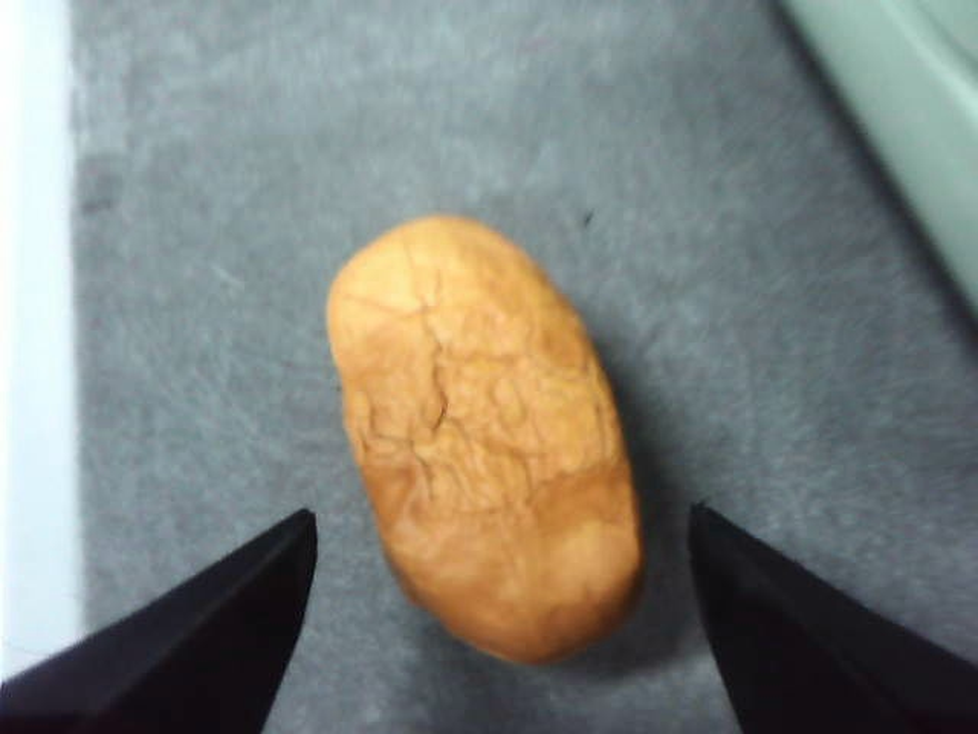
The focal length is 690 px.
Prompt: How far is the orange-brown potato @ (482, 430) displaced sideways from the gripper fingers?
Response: 4 mm to the left

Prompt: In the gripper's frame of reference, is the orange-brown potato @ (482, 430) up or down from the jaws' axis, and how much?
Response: 17 mm up

